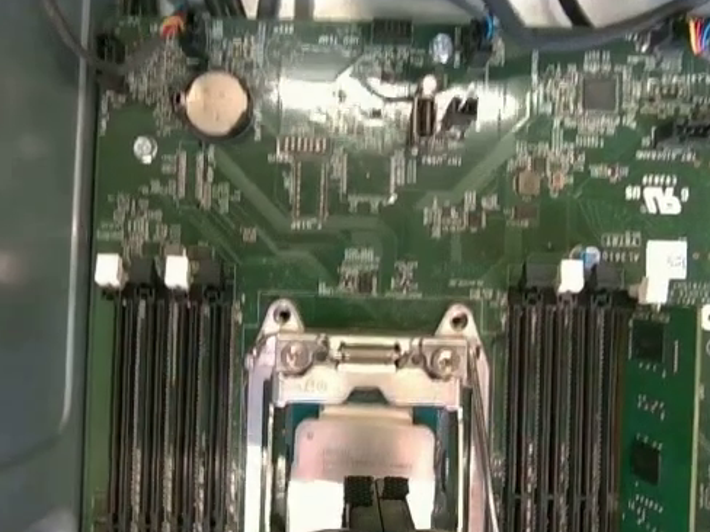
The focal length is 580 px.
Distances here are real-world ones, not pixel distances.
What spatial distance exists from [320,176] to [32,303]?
0.092 meters

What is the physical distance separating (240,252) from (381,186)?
50 mm

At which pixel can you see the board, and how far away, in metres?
(364,170), 0.186 metres

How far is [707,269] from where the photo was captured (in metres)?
0.185

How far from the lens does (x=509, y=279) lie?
0.604ft

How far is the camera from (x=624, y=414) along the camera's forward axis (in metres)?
0.173

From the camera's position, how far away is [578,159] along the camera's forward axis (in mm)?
187

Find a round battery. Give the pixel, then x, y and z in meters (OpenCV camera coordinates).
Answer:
(214, 101), at (-0.044, -0.052, 0.181)

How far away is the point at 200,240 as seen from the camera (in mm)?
185

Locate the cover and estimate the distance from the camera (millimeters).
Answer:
(364, 452), 173 millimeters

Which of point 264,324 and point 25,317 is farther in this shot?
point 264,324

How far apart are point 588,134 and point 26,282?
0.174 metres

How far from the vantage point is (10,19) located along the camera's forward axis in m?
0.144

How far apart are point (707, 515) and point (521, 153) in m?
0.130

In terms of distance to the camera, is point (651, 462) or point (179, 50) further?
point (179, 50)

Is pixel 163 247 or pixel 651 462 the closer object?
pixel 651 462

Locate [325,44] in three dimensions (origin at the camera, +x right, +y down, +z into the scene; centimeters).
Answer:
(-1.0, -7.2, 18.8)

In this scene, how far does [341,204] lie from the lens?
0.608 feet

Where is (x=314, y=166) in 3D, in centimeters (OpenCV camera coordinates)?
(-1.3, -3.2, 18.6)

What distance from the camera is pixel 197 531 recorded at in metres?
0.178
